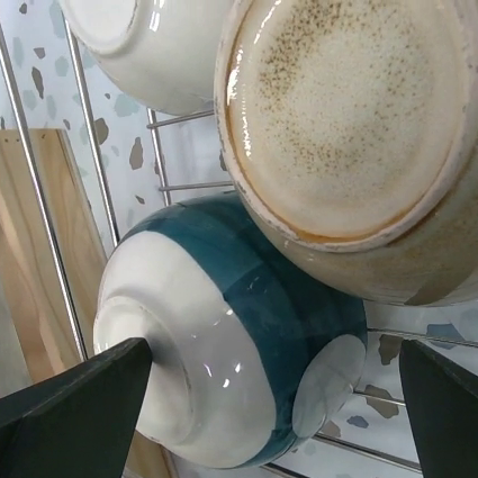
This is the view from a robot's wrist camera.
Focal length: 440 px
(1) Measuring sideways from the dish rack at [2, 373], which edge of the frame, left or right, could a ruler reach in the shortest distance?
Solution: Left
(2) If an object sitting exactly at the photo's centre swapped places with the white bowl at [154, 45], which way would that object move, left or right?
Solution: Left
(3) Which direction of camera yaw, left or right, would bring the white bowl at [154, 45] closer to the middle of the image?
Solution: Left
